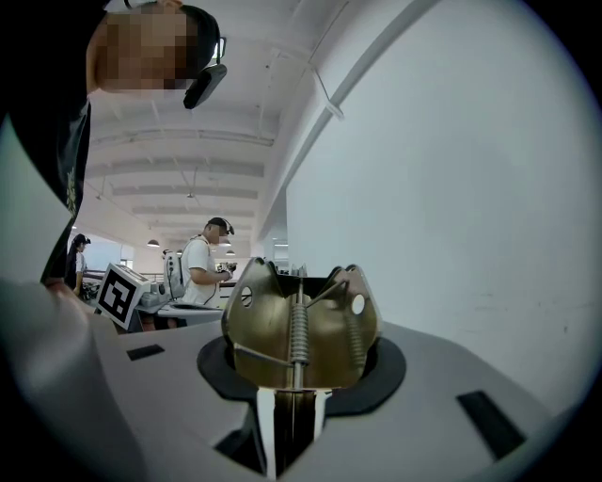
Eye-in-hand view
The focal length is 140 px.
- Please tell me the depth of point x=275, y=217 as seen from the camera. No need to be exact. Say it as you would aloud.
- Two hundred sixty-five centimetres.
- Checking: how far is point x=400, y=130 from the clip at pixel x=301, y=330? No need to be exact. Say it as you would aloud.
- Sixty-three centimetres.
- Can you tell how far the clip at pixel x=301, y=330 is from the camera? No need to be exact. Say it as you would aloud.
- Ten centimetres.
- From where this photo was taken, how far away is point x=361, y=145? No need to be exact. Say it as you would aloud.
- Fifty-four centimetres.
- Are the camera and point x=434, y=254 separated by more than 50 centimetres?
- No.
